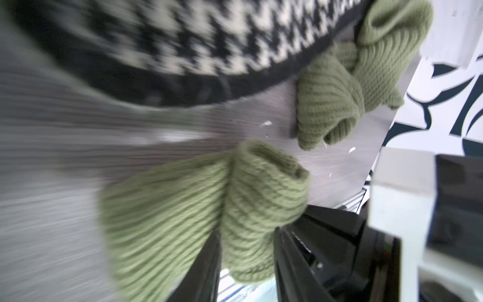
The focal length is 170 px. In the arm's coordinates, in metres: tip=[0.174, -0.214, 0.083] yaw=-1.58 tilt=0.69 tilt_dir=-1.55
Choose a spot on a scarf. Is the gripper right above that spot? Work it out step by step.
Scarf: at (261, 188)
Spot straight below the gripper: (212, 203)
Error right in the picture: about 0.023 m
Error up in the picture: about 0.015 m
Picture right, in the arm's axes = (cos(yaw), sin(yaw)) = (cos(-1.58), sin(-1.58)) = (-0.009, -1.000)
Picture up, in the arm's axes = (-sin(yaw), cos(yaw)) = (1.000, -0.009)
Move = error right * picture right + error up * picture up = 0.023 * (-0.009, -1.000) + 0.015 * (1.000, -0.009) = (0.015, -0.023) m
Target = tip + move = (0.174, -0.214) + (0.015, -0.023) = (0.189, -0.237) m
Length of the move = sqrt(0.015^2 + (-0.023)^2) = 0.027 m
Lined up (within 0.02 m)? 0.027 >= 0.02, so no
